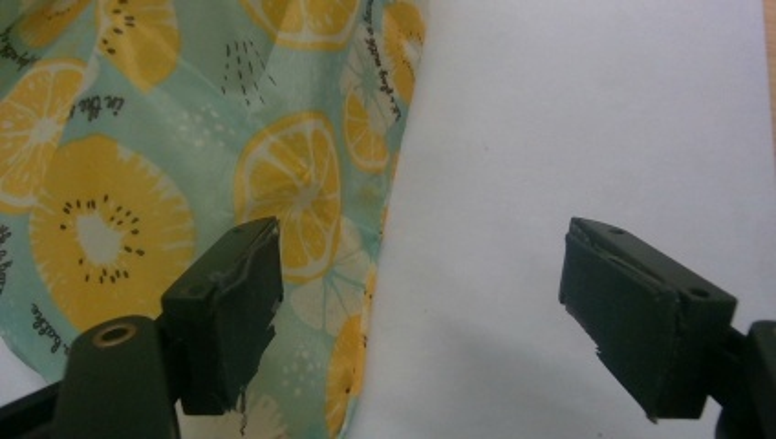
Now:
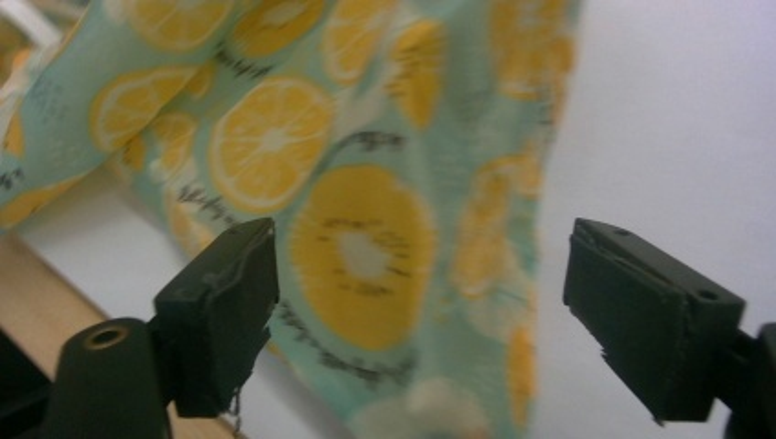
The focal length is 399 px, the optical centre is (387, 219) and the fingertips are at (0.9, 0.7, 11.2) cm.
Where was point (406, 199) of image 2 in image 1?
[135, 167]
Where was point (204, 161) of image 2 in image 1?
out of view
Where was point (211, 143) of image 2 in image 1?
out of view
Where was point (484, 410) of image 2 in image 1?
[282, 417]
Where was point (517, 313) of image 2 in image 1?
[350, 300]
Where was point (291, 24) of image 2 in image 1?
[74, 8]
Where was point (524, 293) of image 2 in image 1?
[362, 277]
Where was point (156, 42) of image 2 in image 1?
out of view
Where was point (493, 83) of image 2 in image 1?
[265, 32]
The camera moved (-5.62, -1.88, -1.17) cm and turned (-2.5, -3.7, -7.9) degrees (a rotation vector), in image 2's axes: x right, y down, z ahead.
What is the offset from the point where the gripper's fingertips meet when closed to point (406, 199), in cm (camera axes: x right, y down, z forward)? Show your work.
Same point in image 1: (135, 167)
Lens distortion: small
Corrected for the turn = (135, 167) rotated by (2.5, 3.7, 7.9) degrees = (178, 120)
Disparity in x = 178 - 406 = -228 px
Pixels from centre = 178 - 387 = -209 px
Depth = (focal length × move right - pixels from centre × move ahead) / disparity = (399 × (-5.62) - (-209) × (-1.17)) / (-228) = (-2242.38 - 244.53) / (-228) = -2486.91 / (-228) = 10.9 cm
Right of the camera = (x - centre x) × depth / focal length = (406 - 387) × 10.9 / 399 = 0.5 cm
Down from the camera = (y - centre y) × depth / focal length = (199 - 219) × 10.9 / 399 = -0.5 cm
Offset = (right, down, depth) - fingertips = (0.5, -0.5, 10.9) - (0.9, 0.7, 11.2) = (-0.4, -1.2, -0.3) cm
Between the fingers? maybe
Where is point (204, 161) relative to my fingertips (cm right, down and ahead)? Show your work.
Same point in image 1: out of view, so can't triangulate
Depth ≈ 15.8 cm
Right of the camera = (x - centre x) × depth / focal length = (204 - 387) × 15.8 / 399 = -7.2 cm
Down from the camera = (y - centre y) × depth / focal length = (161 - 219) × 15.8 / 399 = -2.3 cm
Offset = (right, down, depth) - fingertips = (-7.2, -2.3, 15.8) - (0.9, 0.7, 11.2) = (-8.1, -3.0, 4.6) cm
Between the fingers? no
